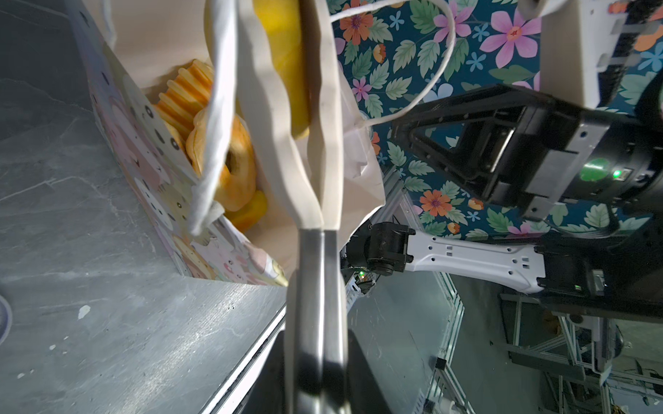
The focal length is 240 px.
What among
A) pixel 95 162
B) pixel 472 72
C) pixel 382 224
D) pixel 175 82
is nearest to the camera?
pixel 175 82

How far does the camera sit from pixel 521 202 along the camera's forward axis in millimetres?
172

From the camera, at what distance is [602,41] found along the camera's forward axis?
0.143 metres

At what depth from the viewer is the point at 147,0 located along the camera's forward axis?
159 mm

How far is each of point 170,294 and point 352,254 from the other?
325 millimetres

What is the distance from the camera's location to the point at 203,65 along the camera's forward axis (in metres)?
0.260

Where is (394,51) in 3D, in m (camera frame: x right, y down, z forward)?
(0.146, -0.346, 0.586)

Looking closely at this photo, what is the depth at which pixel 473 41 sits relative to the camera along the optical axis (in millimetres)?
503

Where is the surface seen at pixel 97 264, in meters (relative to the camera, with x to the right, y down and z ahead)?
(-0.273, 0.062, 0.267)

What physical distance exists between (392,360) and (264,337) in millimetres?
366

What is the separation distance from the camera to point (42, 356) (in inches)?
9.01

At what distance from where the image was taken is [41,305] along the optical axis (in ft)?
0.765

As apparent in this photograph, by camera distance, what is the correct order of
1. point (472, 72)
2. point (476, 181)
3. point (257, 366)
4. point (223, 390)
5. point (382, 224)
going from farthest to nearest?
point (472, 72)
point (382, 224)
point (257, 366)
point (223, 390)
point (476, 181)

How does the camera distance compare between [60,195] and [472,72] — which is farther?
[472,72]

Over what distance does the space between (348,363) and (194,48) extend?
0.293m

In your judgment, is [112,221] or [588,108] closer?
[588,108]

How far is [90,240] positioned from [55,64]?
0.646ft

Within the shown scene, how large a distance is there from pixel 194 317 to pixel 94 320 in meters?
0.107

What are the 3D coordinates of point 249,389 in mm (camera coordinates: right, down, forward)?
(-126, 260, 366)

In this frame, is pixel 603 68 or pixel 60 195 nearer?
pixel 603 68

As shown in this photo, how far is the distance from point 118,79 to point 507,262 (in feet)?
1.587

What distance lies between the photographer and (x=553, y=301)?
1.254 ft

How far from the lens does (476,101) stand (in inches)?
6.58
